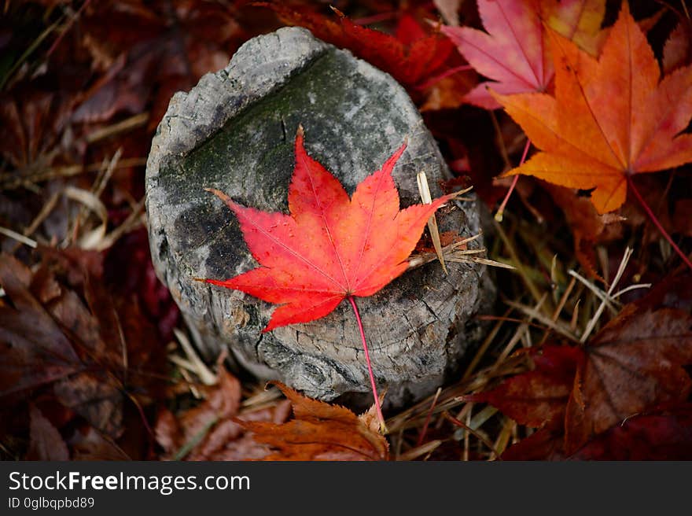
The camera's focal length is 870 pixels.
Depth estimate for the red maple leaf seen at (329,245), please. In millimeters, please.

255 millimeters

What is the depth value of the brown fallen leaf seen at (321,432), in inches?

10 inches

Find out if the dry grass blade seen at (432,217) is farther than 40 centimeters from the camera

no

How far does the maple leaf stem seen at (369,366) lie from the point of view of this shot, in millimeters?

254 millimeters

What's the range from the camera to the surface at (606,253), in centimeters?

32 centimeters

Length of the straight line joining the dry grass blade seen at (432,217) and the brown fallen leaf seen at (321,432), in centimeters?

7 centimeters

